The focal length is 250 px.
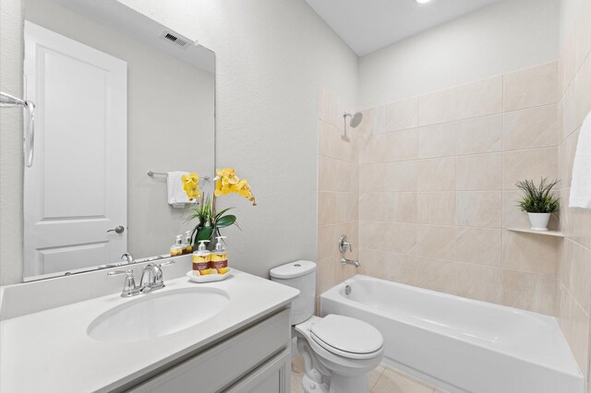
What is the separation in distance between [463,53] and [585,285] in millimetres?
1812

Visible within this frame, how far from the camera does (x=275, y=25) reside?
5.48ft

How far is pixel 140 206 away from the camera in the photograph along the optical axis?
1068 mm

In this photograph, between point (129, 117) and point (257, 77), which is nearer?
point (129, 117)

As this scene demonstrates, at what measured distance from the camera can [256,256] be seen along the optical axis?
5.03 feet

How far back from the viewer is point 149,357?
57cm

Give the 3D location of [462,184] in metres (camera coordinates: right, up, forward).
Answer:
(1.33, 0.09, 2.02)

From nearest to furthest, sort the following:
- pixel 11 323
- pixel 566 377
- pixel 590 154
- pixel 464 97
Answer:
pixel 11 323 < pixel 590 154 < pixel 566 377 < pixel 464 97

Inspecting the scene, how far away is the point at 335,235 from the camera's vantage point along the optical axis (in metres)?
2.25

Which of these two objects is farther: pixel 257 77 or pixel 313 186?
pixel 313 186

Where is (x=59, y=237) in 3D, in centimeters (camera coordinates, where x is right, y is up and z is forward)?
(-81, -14, 87)

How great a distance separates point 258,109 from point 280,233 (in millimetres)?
816

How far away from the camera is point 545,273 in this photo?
5.59ft

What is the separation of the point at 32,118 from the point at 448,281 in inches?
102

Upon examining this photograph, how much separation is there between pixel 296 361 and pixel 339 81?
2343 millimetres

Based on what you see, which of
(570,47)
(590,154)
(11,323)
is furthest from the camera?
(570,47)

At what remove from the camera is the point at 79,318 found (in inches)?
29.5

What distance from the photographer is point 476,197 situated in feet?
6.41

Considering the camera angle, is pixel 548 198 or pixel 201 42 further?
pixel 548 198

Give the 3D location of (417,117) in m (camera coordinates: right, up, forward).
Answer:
(1.08, 0.70, 2.23)

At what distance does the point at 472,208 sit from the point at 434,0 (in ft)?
5.25

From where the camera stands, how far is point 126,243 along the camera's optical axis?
1.02m

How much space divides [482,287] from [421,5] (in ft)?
7.22
